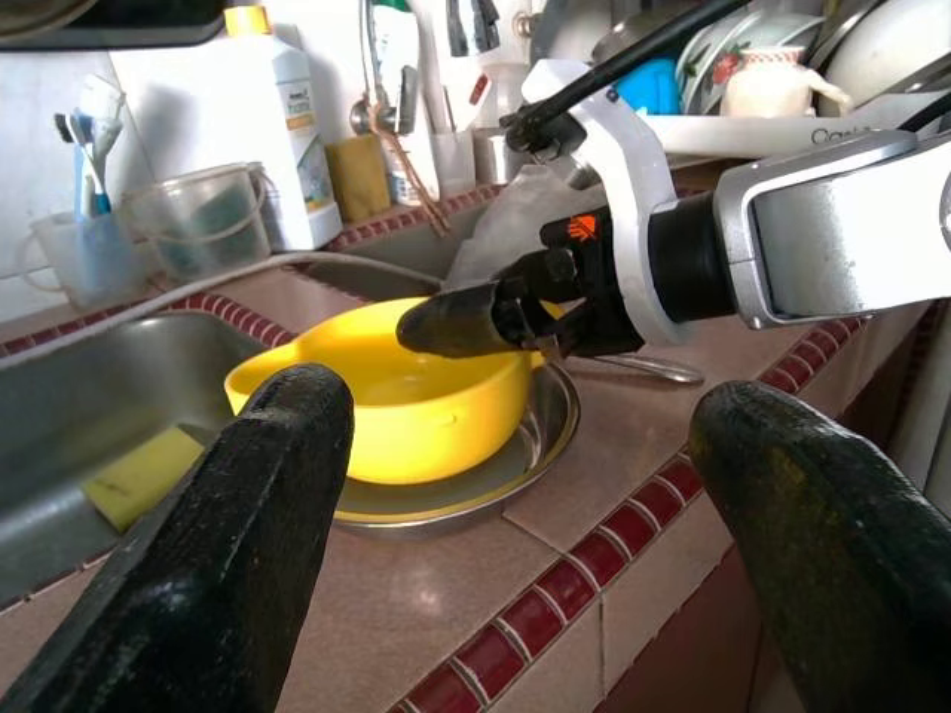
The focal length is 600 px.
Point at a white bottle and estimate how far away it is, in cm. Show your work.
Pixel: (275, 115)
Endpoints: (243, 134), (315, 119)
Apparent span = sqrt((315 - 243)**2 + (134 - 119)**2) = 74 px
Actual span ~ 7.2 cm
Distance = focal length * actual span / apparent span = 600 * 7.2 / 74 = 58.4 cm
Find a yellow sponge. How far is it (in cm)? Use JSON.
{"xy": [130, 486], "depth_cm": 51.5}
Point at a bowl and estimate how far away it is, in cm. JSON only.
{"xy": [431, 415], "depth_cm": 22.2}
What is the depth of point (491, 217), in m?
0.746
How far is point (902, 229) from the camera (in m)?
0.166
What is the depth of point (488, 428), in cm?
23.6
